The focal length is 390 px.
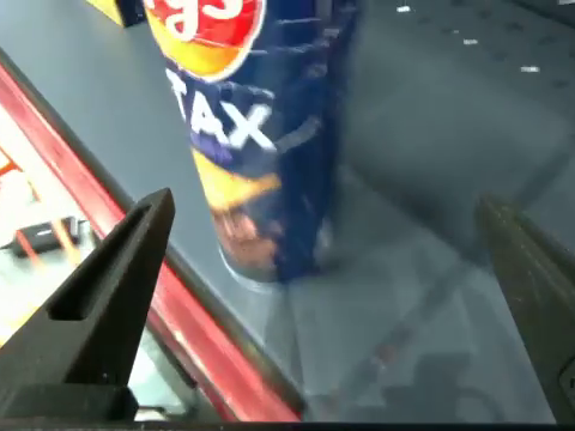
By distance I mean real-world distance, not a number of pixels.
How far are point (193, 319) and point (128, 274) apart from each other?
6.05 inches

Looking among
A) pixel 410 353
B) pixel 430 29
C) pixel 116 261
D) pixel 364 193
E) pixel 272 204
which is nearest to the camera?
pixel 116 261

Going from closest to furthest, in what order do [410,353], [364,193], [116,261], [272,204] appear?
[116,261], [272,204], [410,353], [364,193]

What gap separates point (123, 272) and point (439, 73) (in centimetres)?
33.2

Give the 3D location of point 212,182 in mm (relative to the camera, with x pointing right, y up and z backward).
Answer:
(-31, 14, -164)

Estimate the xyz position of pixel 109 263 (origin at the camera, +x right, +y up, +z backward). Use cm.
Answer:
(-4.1, -1.1, -9.1)

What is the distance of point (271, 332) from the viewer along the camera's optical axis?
21.3 centimetres

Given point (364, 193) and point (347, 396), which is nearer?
point (347, 396)

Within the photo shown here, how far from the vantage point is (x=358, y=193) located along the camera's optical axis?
26.7 centimetres

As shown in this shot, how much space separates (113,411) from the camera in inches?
2.39

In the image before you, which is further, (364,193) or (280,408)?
(364,193)

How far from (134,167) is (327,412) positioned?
20.8 cm

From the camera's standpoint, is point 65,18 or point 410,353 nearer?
point 410,353

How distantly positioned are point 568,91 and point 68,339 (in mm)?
378

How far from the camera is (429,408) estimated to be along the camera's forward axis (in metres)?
0.188

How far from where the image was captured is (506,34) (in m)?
0.341

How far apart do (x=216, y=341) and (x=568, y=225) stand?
232 millimetres

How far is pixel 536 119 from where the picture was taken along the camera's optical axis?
0.298m

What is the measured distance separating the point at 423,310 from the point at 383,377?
1.75 inches

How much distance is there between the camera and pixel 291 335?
212 mm

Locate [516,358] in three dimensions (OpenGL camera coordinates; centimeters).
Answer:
(12.0, -7.5, -19.9)

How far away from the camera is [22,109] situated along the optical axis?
0.332m

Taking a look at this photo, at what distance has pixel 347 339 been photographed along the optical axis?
0.209m
